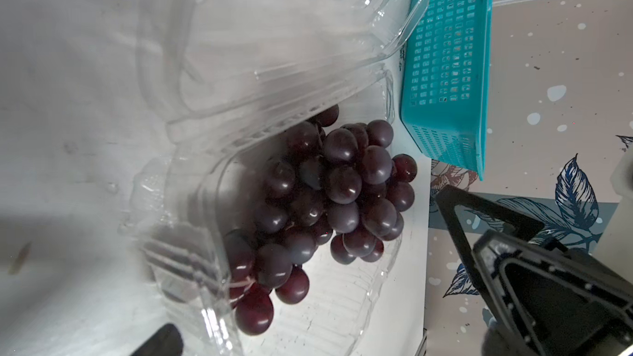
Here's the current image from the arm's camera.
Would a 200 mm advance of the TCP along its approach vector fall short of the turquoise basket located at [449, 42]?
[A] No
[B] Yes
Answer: [B] Yes
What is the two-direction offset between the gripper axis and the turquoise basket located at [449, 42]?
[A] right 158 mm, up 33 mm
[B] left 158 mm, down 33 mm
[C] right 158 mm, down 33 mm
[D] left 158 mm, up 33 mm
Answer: [A] right 158 mm, up 33 mm
